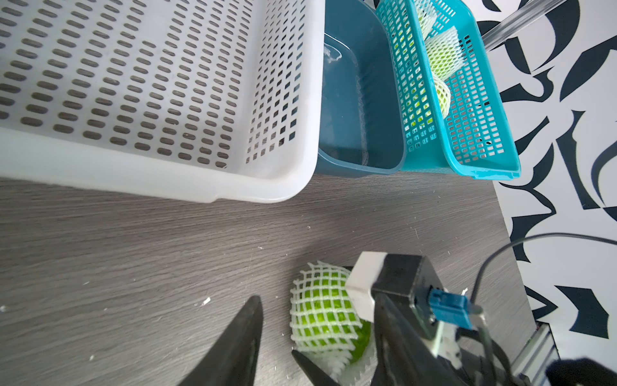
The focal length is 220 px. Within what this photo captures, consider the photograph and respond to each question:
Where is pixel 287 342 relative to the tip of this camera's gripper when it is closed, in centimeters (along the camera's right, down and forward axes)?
(-2.6, 9.5, 11.9)

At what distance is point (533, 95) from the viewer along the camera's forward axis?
557mm

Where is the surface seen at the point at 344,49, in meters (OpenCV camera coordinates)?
(0.051, -0.211, 0.355)

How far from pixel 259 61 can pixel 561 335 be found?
87.0 centimetres

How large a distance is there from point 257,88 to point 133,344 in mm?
233

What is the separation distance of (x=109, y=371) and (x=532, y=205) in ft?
2.71

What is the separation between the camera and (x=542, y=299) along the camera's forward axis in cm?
55.1

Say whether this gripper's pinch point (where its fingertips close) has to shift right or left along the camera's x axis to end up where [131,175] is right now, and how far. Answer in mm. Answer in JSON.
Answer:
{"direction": "left", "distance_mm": 82}

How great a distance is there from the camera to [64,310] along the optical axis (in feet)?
0.47

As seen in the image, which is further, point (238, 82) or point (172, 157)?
point (238, 82)

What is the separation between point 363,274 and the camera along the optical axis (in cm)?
14.1

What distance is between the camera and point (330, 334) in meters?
0.18

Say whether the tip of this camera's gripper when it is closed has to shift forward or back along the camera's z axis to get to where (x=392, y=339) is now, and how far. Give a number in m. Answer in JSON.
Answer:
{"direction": "back", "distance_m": 0.021}

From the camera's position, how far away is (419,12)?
35.4 cm

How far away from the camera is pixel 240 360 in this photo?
7.4cm

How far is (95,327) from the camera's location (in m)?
0.15

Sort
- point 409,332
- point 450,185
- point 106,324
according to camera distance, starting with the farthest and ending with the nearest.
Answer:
1. point 450,185
2. point 106,324
3. point 409,332

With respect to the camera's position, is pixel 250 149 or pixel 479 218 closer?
pixel 250 149

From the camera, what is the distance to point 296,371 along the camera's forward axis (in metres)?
0.21

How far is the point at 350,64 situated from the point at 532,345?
68.8 cm

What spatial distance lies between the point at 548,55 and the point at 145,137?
2.795 feet

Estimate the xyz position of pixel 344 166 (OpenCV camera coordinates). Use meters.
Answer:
(0.032, -0.018, 0.221)

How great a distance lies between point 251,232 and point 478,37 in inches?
22.39

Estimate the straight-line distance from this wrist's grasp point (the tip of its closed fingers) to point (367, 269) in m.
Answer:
0.06

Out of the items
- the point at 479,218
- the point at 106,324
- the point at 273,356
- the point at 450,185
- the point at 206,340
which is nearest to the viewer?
the point at 106,324

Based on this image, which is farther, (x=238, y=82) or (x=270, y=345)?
(x=238, y=82)

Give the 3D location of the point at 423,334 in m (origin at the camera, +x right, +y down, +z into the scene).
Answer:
(0.061, 0.078, 0.121)
